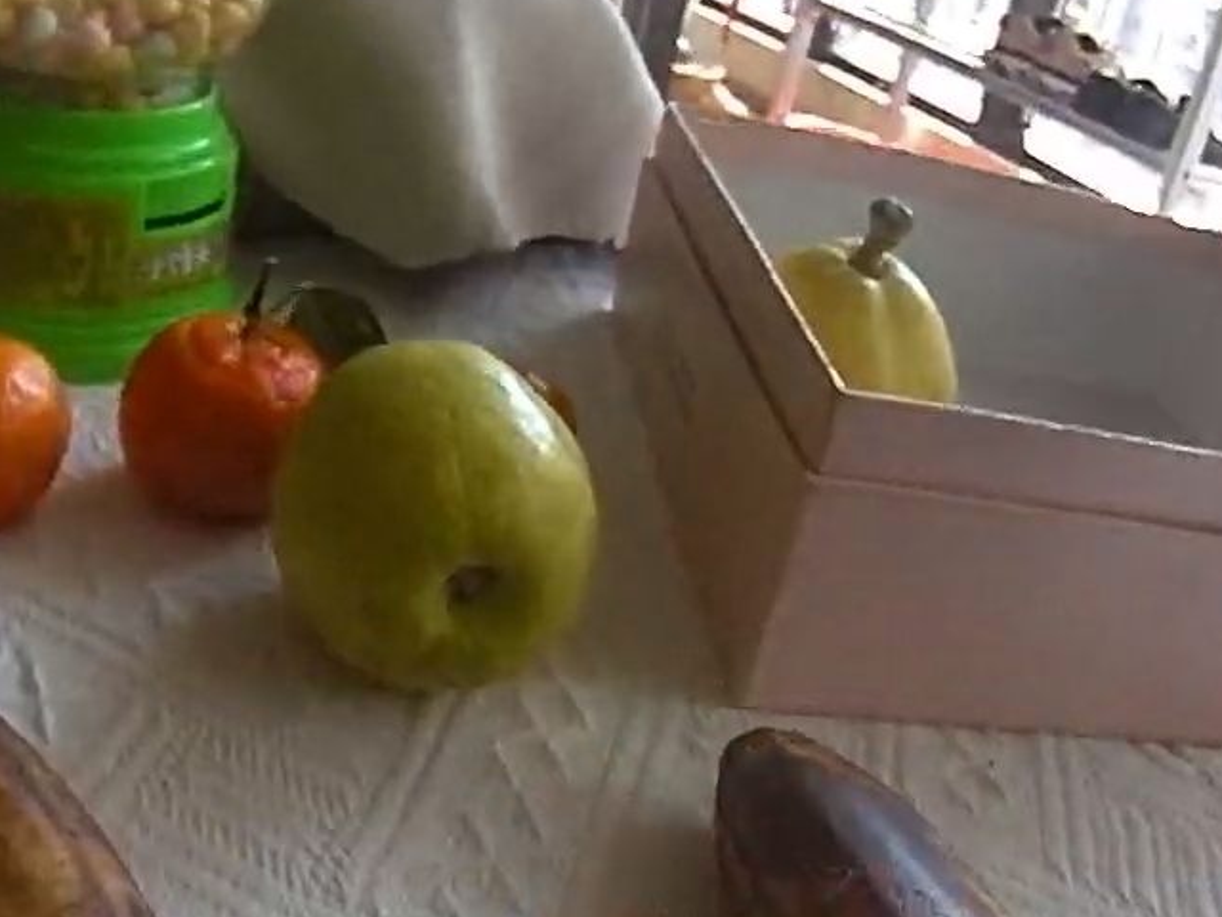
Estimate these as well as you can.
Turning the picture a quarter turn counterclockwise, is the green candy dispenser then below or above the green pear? Below
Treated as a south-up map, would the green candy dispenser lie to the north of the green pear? No
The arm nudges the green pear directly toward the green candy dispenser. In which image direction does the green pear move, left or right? Left
